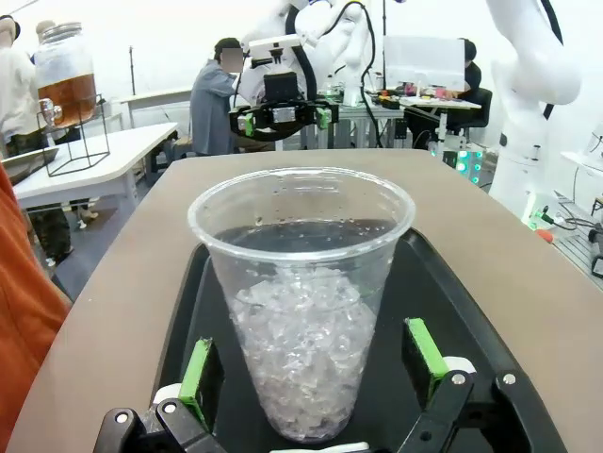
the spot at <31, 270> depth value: 11 in
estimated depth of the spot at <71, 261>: 77 in
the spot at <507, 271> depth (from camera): 14 in
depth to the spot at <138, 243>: 16 in
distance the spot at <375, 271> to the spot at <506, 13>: 26 in
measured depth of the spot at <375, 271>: 5 in
